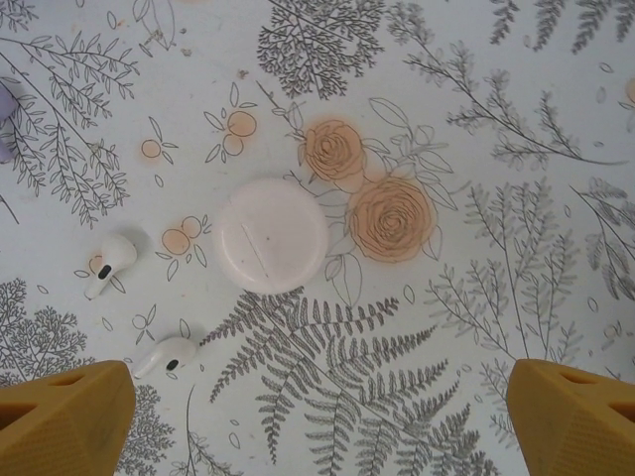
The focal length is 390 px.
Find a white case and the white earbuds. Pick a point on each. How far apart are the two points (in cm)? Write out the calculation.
White case: pixel (270, 235), depth ~ 16.9 cm
White earbuds: pixel (109, 263), depth ~ 16.6 cm
Difference across the image ~ 6.9 cm
Depth difference = 16.9 - 16.6 = 0.3 cm
Distance = sqrt(difference across the image**2 + depth difference**2) = sqrt(6.9**2 + 0.3**2) = 6.9 cm
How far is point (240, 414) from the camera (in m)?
0.187
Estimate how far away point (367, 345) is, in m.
0.186
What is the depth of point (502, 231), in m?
0.183
